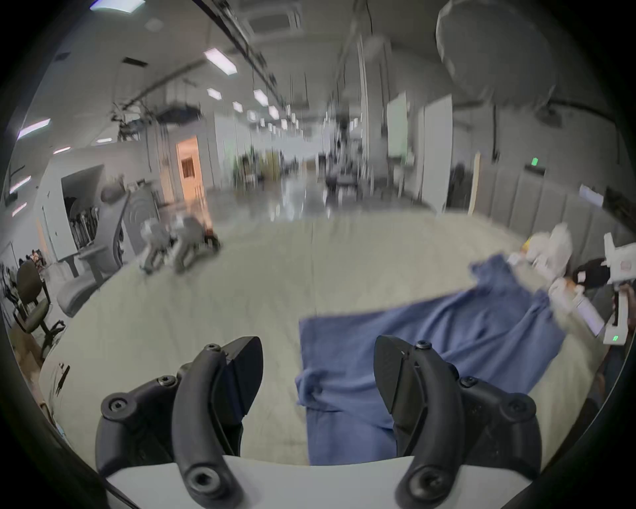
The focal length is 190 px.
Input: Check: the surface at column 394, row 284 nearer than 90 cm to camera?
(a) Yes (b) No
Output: (a) Yes
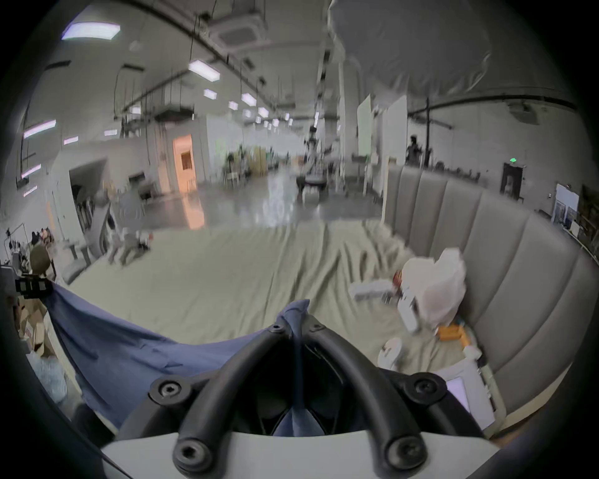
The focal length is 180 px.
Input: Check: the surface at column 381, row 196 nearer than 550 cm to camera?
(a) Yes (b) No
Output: (a) Yes
